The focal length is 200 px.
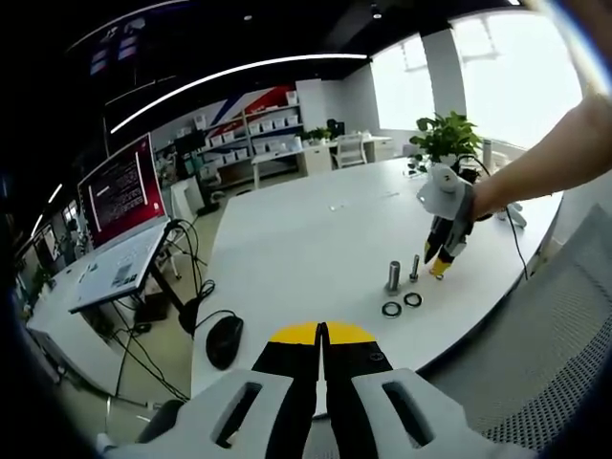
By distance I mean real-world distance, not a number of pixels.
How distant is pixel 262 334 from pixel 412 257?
361 millimetres

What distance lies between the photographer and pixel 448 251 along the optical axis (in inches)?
11.67

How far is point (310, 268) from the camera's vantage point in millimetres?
471

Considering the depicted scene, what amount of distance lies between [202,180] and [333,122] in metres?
3.107

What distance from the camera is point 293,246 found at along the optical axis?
1.855 ft

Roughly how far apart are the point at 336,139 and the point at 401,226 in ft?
10.110

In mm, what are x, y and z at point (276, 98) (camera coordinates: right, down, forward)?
(-1142, -3632, 4571)

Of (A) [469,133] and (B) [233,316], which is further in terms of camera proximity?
(A) [469,133]

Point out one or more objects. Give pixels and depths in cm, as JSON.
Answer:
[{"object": "stud", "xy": [393, 276], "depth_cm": 34.1}]

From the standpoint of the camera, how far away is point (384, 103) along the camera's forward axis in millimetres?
3537

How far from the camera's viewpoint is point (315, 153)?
3.004m

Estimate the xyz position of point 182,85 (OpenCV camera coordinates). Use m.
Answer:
(-2.983, -3.205, 2.757)

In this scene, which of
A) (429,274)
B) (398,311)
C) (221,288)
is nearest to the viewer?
(398,311)

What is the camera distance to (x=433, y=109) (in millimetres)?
2409

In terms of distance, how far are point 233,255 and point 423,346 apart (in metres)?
0.540

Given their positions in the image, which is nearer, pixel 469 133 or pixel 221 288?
pixel 221 288

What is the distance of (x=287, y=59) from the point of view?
9.956 feet

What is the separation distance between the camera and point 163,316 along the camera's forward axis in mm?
1435
